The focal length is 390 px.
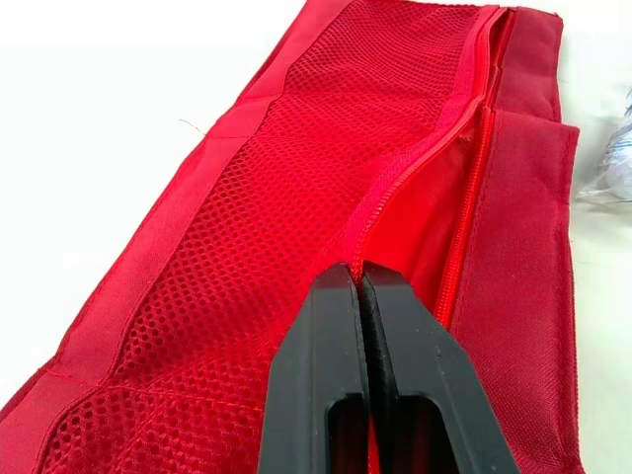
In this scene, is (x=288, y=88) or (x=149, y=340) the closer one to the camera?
(x=149, y=340)

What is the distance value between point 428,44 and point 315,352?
198 millimetres

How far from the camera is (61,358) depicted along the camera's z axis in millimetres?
127

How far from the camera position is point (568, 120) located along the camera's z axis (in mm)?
205

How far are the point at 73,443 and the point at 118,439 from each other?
0.01 meters

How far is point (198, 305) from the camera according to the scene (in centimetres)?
12.4

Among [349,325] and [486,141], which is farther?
[486,141]

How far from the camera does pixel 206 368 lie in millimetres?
113

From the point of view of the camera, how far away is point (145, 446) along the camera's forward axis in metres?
0.10

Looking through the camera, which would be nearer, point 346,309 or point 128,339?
point 346,309

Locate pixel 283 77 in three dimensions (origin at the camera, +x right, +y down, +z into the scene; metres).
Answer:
(-0.017, -0.082, 0.195)

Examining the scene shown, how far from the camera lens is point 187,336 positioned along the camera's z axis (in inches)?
4.71

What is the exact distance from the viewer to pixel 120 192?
0.654ft

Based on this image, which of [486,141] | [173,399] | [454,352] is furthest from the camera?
[486,141]

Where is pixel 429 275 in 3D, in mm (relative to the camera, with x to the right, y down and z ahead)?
(39, 12, 133)

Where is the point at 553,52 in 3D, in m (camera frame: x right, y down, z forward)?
(0.131, -0.104, 0.211)

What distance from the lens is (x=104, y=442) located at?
10.4 centimetres

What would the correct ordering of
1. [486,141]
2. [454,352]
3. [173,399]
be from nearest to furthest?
1. [454,352]
2. [173,399]
3. [486,141]

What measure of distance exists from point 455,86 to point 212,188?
12.4 cm

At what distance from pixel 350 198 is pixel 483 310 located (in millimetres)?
60

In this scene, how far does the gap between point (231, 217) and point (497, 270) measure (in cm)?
9.8

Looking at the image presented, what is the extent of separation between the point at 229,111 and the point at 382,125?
78 mm

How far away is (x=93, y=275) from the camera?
0.554 ft
